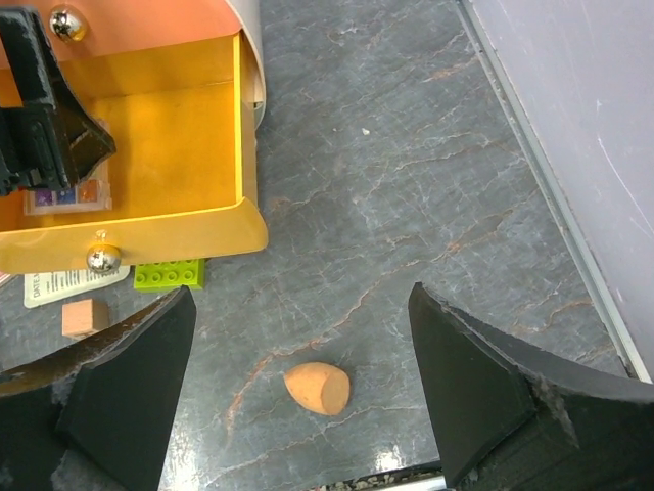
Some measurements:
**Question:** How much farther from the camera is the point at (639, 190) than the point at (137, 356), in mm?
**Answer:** 289 mm.

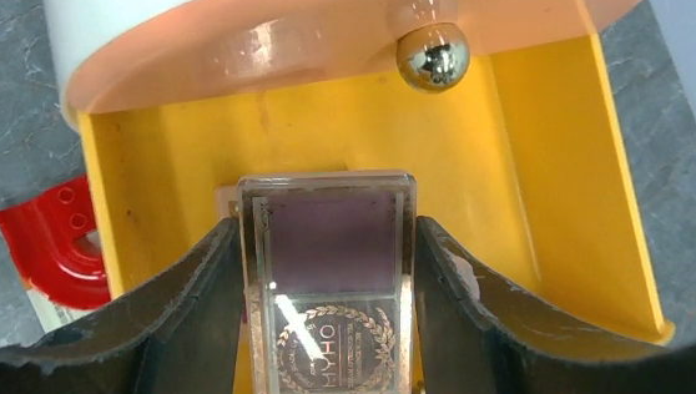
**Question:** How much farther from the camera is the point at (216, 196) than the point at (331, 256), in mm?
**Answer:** 104 mm.

